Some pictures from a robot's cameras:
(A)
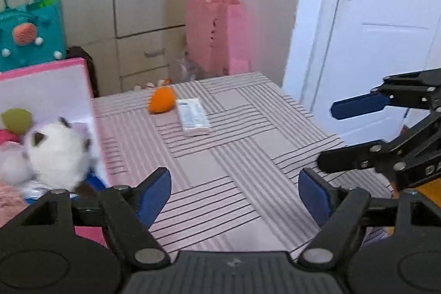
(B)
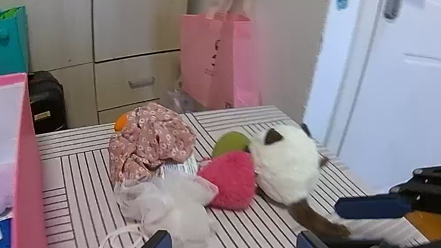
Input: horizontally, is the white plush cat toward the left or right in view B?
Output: right
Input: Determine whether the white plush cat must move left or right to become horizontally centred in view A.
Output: right
